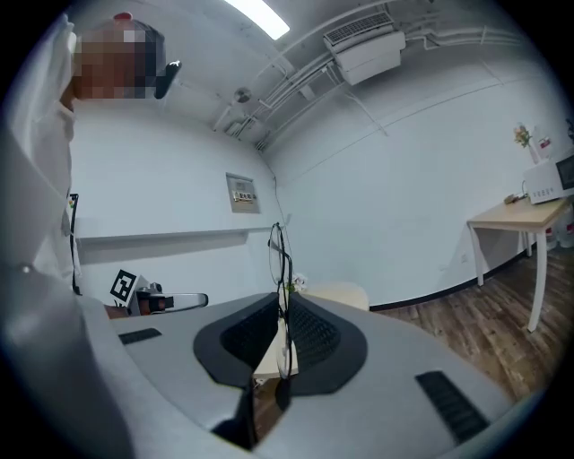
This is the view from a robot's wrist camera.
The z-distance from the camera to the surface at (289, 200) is 2.12 m.
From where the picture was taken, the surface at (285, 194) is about 2.15 m away.
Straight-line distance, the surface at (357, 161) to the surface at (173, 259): 2.27 m.
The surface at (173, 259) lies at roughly 0.96 m from the camera.
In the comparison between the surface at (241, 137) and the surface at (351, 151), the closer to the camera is the surface at (351, 151).
